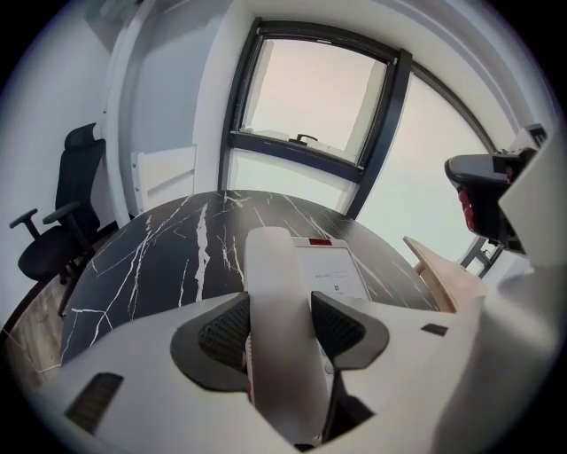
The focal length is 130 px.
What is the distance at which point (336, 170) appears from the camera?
0.744 meters

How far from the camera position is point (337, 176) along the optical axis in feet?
2.599

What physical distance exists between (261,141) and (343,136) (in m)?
0.502

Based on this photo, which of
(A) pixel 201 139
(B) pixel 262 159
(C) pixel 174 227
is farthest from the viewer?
(B) pixel 262 159

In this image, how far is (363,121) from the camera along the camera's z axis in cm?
60.2

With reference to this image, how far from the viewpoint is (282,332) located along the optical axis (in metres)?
0.078

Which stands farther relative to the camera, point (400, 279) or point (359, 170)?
point (359, 170)

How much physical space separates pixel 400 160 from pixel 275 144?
79.7 cm

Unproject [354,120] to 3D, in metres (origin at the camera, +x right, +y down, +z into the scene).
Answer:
(0.437, -0.639, 0.614)

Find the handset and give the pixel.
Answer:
[272, 265]

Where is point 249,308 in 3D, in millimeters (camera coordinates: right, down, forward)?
(-24, 60, 89)

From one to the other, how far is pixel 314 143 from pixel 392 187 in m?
0.597

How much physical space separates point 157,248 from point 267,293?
0.759ft

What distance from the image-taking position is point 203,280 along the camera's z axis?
0.171m

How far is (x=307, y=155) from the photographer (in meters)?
0.735

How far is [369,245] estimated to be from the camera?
0.376 m

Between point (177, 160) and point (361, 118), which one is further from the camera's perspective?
point (361, 118)

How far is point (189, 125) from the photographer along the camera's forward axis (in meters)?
0.478
